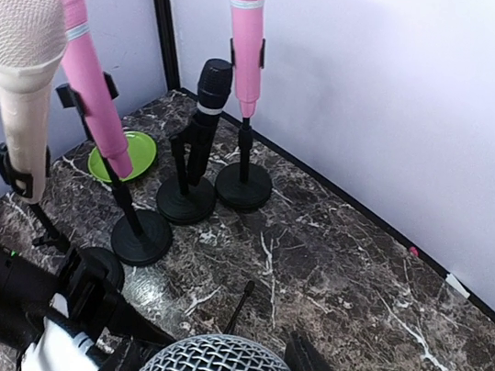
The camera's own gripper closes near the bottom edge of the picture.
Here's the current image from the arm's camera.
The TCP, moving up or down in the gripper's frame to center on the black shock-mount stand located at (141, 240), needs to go 8.2 inches down.
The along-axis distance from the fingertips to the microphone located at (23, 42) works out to 3.1 inches.
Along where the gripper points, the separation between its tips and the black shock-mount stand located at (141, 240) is 14.8 inches.
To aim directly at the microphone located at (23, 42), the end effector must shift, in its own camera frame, up.
